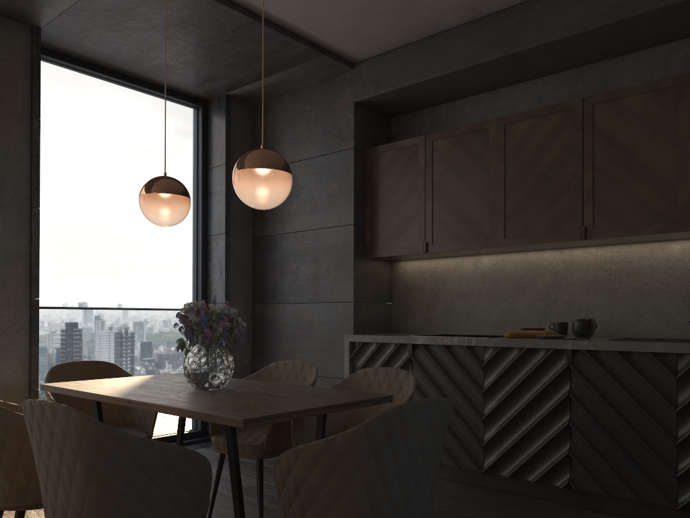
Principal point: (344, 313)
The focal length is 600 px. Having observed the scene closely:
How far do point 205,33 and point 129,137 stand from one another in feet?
3.86

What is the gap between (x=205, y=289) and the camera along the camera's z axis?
17.3ft

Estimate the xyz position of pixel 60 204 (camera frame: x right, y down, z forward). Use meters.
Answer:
(-2.08, -0.80, 4.36)

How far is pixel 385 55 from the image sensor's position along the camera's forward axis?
4.42 m

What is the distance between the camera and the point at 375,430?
1.68 metres

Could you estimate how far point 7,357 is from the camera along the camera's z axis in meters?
3.83

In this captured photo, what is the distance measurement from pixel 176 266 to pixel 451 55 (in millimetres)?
2760

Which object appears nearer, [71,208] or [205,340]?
[205,340]

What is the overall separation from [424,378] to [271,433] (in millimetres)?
1485

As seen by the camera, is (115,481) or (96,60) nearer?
(115,481)

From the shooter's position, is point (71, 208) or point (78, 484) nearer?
point (78, 484)

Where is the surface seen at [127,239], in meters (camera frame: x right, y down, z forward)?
(-1.74, -0.59, 4.75)

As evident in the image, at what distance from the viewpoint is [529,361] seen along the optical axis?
3.60 meters

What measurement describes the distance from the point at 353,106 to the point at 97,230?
219cm

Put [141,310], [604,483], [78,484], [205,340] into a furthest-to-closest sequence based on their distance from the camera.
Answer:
1. [141,310]
2. [604,483]
3. [205,340]
4. [78,484]

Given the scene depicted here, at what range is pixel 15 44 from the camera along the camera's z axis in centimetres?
388

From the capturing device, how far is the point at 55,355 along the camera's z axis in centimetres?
433

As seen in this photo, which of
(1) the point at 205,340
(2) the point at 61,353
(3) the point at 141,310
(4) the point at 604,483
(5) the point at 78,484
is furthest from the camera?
(3) the point at 141,310

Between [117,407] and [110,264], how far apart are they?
1644mm

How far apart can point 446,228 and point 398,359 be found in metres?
0.99

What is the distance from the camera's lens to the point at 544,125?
3.77 metres

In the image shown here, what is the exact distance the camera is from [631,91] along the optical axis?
3429mm

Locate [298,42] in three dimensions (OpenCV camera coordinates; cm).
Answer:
(-33, -190, 416)
